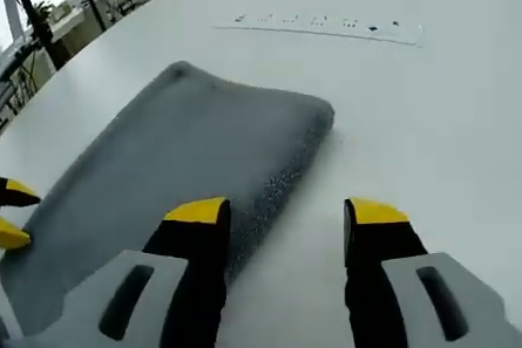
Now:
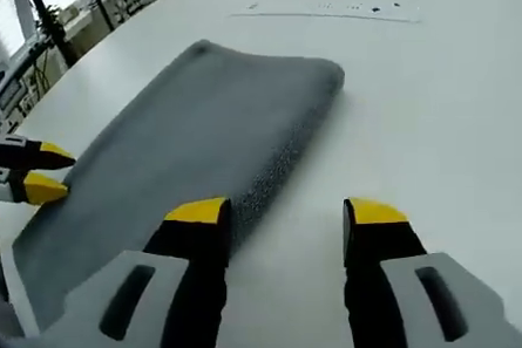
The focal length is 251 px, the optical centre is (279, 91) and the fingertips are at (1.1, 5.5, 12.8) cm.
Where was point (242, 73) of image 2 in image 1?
[223, 102]
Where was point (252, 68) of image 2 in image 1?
[234, 98]
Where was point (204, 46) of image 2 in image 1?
[183, 68]
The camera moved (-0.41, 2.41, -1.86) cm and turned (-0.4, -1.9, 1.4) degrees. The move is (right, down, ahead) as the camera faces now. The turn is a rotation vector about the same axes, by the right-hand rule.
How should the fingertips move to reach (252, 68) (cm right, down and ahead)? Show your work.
Match in image 1: (234, 98)
Lens distortion: small
Without the rotation = (234, 98) rotated by (0.4, 1.9, -1.4) degrees = (243, 97)
Shift in y = 97 - 68 = 29 px
Pixels from centre = 97 - 91 = 6 px
Depth = (focal length * move down - pixels from centre * move ahead) / shift = (251 * 2.41 - 6 * (-1.86)) / 29 = (604.91 - (-11.16)) / 29 = 616.07 / 29 = 21.2 cm
Right of the camera = (x - centre x) * depth / focal length = (252 - 279) * 21.2 / 251 = -2.3 cm
Down from the camera = (y - centre y) * depth / focal length = (68 - 91) * 21.2 / 251 = -1.9 cm
Offset = (right, down, depth) - fingertips = (-2.3, -1.9, 21.2) - (1.1, 5.5, 12.8) = (-3.4, -7.4, 8.4) cm
Between the fingers? no
